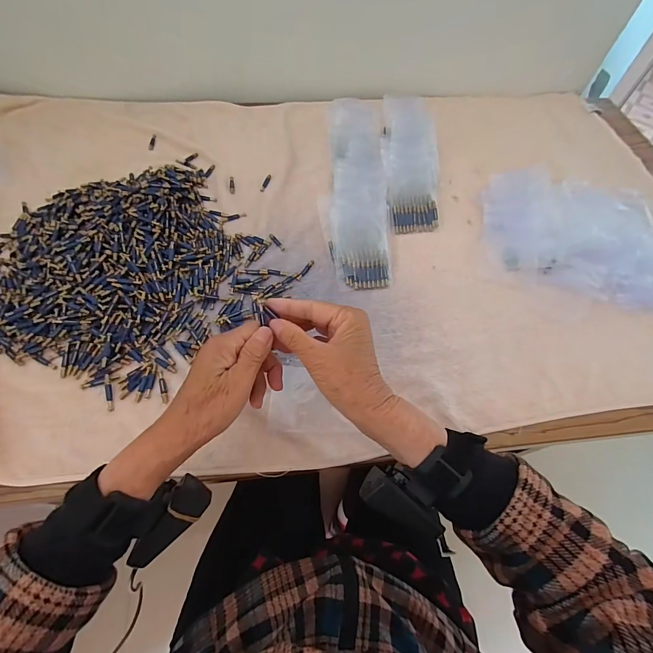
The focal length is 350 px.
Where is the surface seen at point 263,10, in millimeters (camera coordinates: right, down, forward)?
(-107, -536, 598)

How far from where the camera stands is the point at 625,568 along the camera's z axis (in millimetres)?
245

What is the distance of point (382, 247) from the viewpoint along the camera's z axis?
0.495 metres

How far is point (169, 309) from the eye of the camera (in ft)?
1.446

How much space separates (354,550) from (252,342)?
14.86 inches

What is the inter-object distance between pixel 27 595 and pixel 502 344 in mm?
488

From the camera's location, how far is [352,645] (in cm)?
32.5

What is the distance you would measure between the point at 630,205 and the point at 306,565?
0.700 meters

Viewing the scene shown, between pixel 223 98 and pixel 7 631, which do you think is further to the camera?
pixel 223 98

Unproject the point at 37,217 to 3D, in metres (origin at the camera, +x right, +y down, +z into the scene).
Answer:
(-0.412, -0.156, 0.503)

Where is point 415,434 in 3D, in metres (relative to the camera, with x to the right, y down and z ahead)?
(0.068, 0.083, 0.270)

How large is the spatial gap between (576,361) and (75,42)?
0.795m

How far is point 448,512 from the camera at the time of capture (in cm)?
29.2

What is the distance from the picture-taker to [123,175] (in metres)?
0.570

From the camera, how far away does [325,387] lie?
28.3 cm

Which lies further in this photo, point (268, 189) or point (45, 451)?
point (268, 189)

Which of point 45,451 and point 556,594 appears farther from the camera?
point 45,451

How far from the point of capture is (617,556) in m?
0.248

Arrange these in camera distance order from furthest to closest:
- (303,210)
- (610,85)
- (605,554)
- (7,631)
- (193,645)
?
1. (610,85)
2. (303,210)
3. (193,645)
4. (605,554)
5. (7,631)

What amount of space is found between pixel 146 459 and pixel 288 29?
73.9 centimetres

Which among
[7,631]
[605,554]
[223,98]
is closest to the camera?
[7,631]

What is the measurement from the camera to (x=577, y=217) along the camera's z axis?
20.93 inches

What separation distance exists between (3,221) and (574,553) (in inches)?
29.87
